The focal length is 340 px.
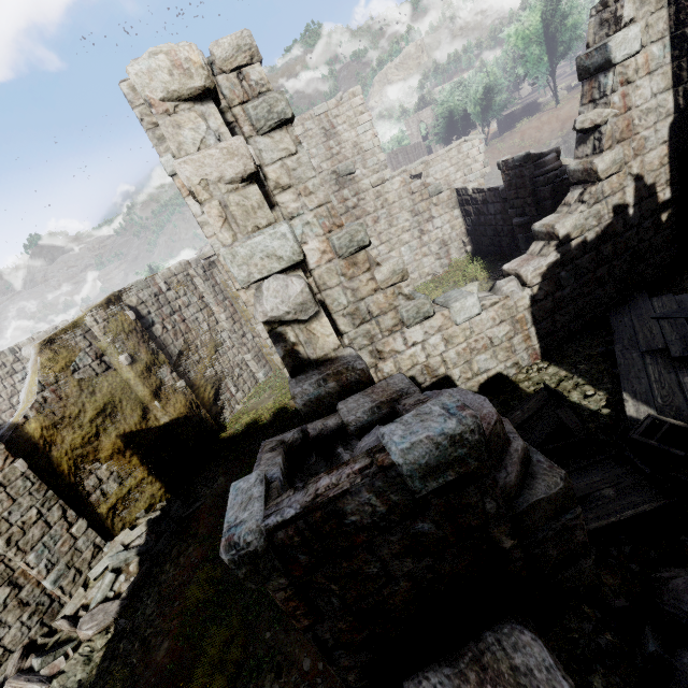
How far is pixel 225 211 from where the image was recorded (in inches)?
142

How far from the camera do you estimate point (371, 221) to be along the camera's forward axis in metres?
15.6

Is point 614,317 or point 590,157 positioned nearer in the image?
point 590,157

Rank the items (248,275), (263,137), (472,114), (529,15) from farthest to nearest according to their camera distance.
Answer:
(472,114) → (529,15) → (263,137) → (248,275)

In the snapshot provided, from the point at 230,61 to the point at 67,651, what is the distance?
11.8 metres

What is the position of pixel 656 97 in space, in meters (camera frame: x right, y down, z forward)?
(6.44, -5.09, 7.10)

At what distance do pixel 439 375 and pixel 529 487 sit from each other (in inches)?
223

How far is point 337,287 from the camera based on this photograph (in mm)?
6711

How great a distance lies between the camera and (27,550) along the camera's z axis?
7.82m

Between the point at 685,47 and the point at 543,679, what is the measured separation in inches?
416

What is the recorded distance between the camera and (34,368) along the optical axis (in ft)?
29.4

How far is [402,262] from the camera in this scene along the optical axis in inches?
269

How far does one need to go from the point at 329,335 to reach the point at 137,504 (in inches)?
402

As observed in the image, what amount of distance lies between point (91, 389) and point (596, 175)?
13.8 m

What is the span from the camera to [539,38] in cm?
4200

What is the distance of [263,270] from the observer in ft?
11.6

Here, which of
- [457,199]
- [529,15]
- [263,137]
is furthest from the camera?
[529,15]

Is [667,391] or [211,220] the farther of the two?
[667,391]

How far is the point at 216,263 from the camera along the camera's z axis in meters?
14.7

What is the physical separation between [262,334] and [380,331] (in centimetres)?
239

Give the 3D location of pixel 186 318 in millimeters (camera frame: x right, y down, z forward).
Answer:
(-6231, -999, 13609)

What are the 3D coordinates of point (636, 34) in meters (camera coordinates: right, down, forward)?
(5.60, -5.91, 6.57)

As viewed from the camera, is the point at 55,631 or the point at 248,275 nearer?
the point at 248,275
